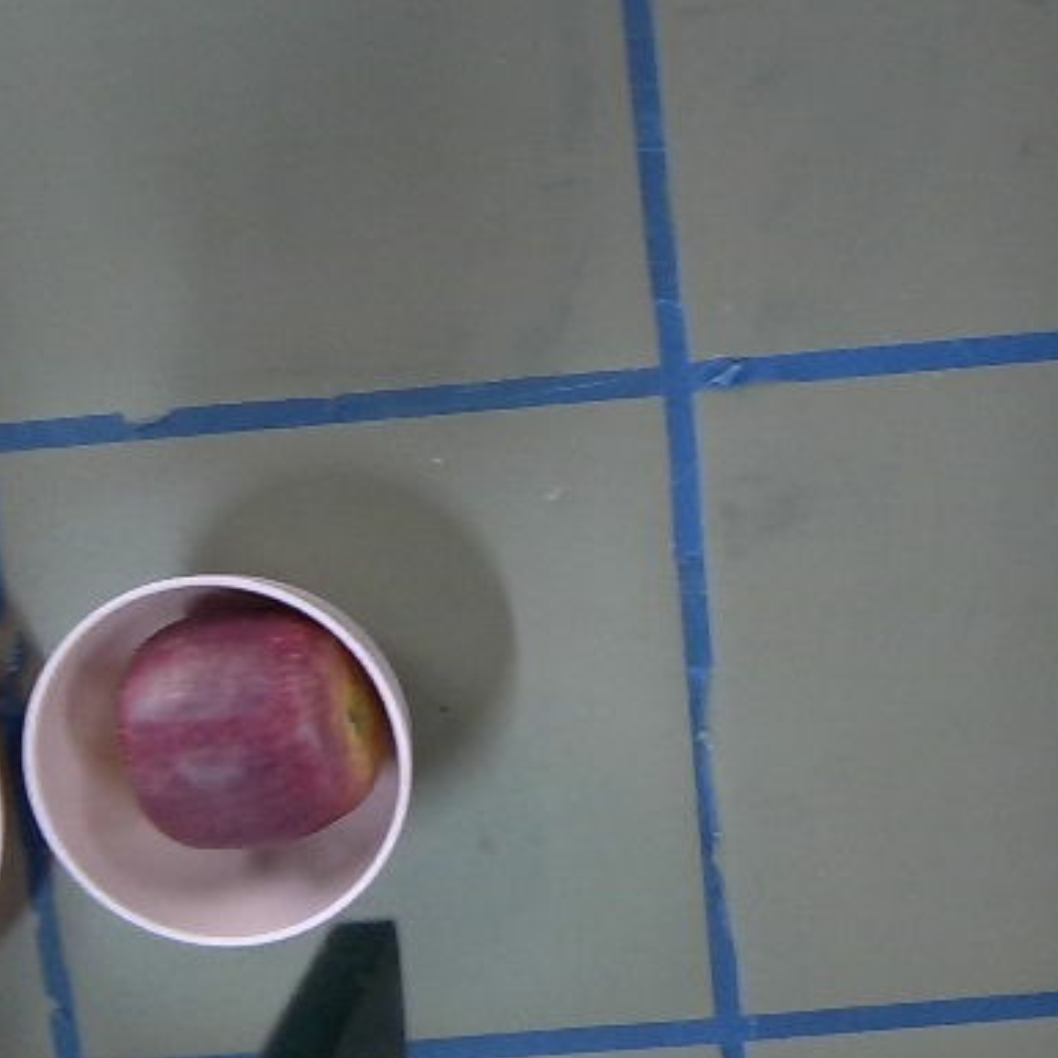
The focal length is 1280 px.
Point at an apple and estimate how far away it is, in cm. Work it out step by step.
Position in the image: (251, 713)
Edges: (122, 751), (378, 700)
Span in the image = √((378 − 122)² + (751 − 700)²) = 261 px
Real span ≈ 7.7 cm
Distance from the camera = focal length × real span ÷ span in the image = 1280 × 7.7 ÷ 261 = 37.8 cm
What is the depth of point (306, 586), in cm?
44.4
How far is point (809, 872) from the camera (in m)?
0.455
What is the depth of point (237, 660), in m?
0.391
